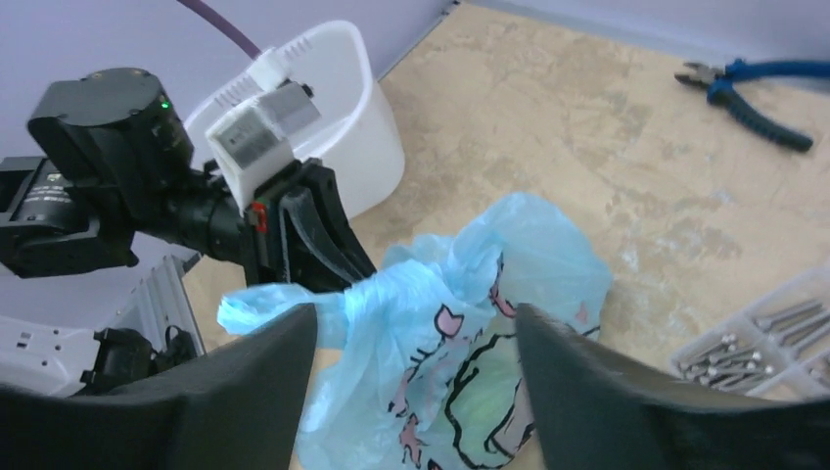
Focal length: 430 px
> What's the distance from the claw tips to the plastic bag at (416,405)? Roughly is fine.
7 inches.
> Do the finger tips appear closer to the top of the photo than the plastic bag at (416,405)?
Yes.
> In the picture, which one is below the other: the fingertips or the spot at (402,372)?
The spot at (402,372).
